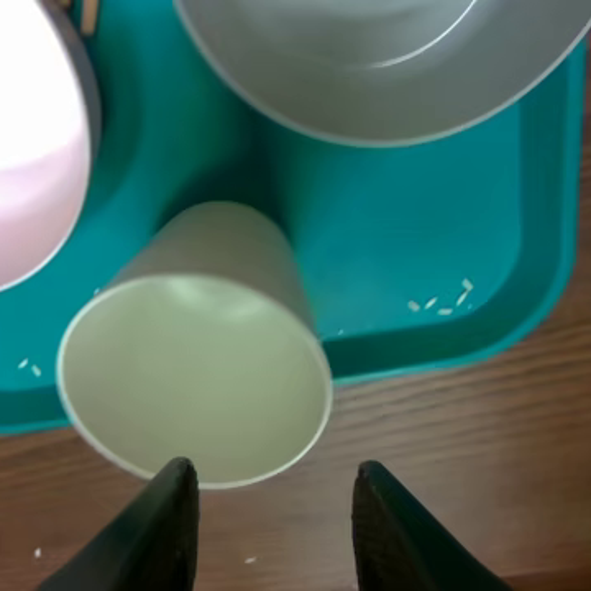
**Question:** Ignoring left-right and up-down, how far ahead of the fingers along the approach axis is the teal tray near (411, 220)? Reply in plain English.
**Answer:** Counting only the direction the gripper points, the teal tray is ahead of the jaw tips by 13.5 cm.

**Question:** Ignoring left-right and up-down, how far ahead of the fingers along the approach axis is the white bowl near (378, 73)? Reply in plain English.
**Answer:** Counting only the direction the gripper points, the white bowl near (378, 73) is ahead of the jaw tips by 12.8 cm.

**Question:** Which way should the end effector shift to line up with the teal tray, left or right? Reply in plain English.
**Answer:** Compared with the jaws, the teal tray is off to the right.

**Question:** In its own camera frame, must the tool tip rise or drop to point straight at the white bowl near (378, 73)? Reply in plain English.
**Answer:** To point right at the white bowl near (378, 73), the image-frame shift for the gripper is up.

**Question:** Where is the teal tray vertically relative to where my hand is pointing, in the wrist camera image? Reply in plain English.
**Answer:** In the wrist camera image, the vertical offset of the teal tray from the gripper's pointing line is 0.9 cm up.

